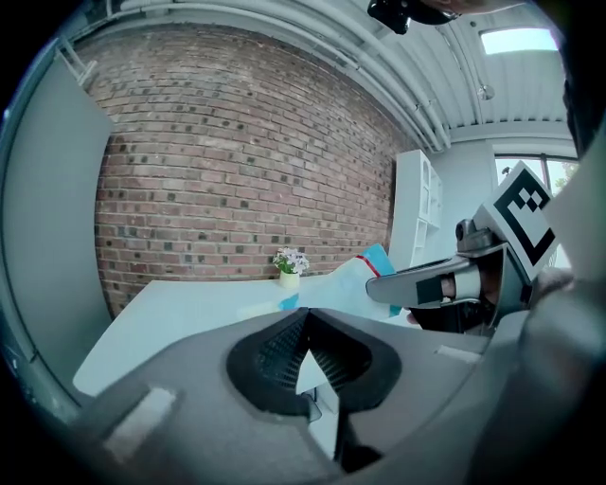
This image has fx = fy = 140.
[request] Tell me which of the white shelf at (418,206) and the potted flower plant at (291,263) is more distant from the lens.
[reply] It's the white shelf.
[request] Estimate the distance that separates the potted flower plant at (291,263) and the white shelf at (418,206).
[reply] Just about 1175 millimetres.
